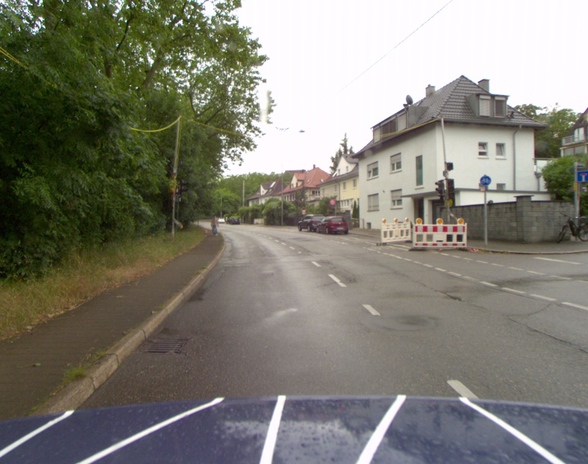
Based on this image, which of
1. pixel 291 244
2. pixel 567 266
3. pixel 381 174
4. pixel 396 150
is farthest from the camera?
pixel 381 174

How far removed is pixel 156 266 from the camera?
1022cm

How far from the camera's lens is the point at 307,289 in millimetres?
8103

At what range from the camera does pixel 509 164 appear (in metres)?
25.3

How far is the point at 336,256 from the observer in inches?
555

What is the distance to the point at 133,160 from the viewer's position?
7.36 meters

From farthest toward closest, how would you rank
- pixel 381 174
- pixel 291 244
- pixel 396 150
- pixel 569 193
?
1. pixel 381 174
2. pixel 396 150
3. pixel 569 193
4. pixel 291 244

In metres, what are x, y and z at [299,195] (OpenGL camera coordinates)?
(0.83, 6.65, -63.70)

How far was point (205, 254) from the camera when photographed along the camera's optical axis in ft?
47.1

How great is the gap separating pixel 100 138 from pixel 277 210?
165 ft

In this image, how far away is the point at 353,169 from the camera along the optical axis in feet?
178

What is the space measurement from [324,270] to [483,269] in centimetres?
451

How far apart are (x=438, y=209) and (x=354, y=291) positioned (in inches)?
579

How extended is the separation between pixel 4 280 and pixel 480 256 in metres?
14.2

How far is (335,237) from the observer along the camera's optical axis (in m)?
24.3

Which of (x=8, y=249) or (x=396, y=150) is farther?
(x=396, y=150)

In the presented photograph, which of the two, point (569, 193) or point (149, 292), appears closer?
point (149, 292)

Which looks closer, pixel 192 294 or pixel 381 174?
pixel 192 294

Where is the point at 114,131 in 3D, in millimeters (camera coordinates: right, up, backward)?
(-2915, 1634, -5582)

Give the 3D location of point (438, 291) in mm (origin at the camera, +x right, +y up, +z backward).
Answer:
(3067, -1270, -7721)

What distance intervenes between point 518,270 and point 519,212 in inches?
232

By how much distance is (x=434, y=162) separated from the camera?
79.7ft

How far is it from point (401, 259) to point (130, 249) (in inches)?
356
